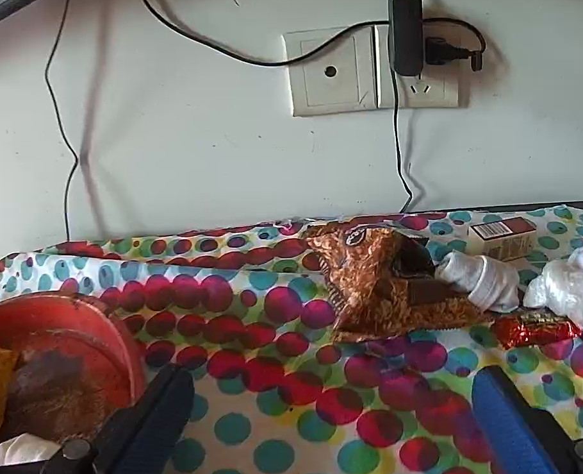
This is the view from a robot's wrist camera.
Prompt: Is the spot at [430, 136] nearer to the point the photo was taken from than the spot at [454, 256]?
Response: no

Prompt: how far away is the round red tray at pixel [127, 358] from the camera in this shot
Measure in mm. No need to be exact.
Response: about 242 millimetres

Prompt: Is the camera closer to the spot at [34, 288] than to the spot at [520, 22]?
Response: no

Prompt: What's the depth of the spot at [310, 220] in this frame? Measure in mm. No need to be exact.
Response: about 433 millimetres

Prompt: Less than 590 millimetres from the camera: is that where the spot at [234, 344] is?
Response: yes

Prompt: depth of the spot at [221, 92]
Measure in mm. No need to be exact.
Response: about 379 millimetres

Prompt: how far is the round red tray at pixel [127, 358] from the spot at [520, 22] in real life
Measure in mm. No need to be exact.
Response: about 465 millimetres

